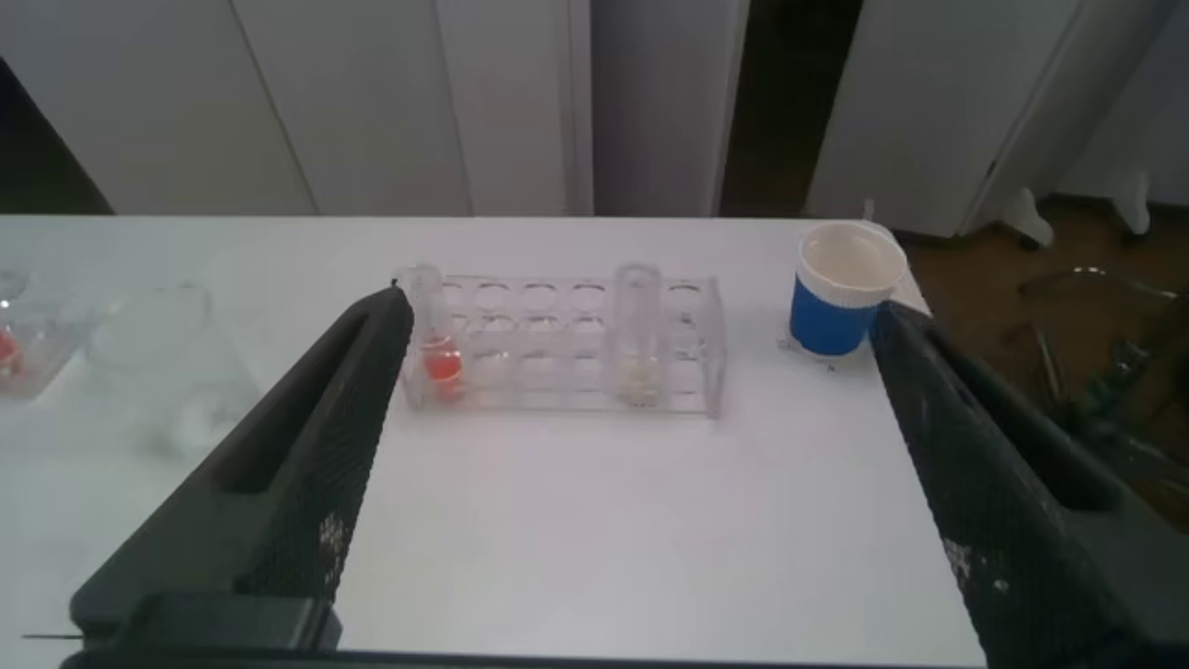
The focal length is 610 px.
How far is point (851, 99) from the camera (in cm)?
141.1
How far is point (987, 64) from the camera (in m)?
1.283
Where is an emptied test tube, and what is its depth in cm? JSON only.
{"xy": [638, 355], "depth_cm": 43.0}
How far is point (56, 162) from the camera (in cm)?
215.0
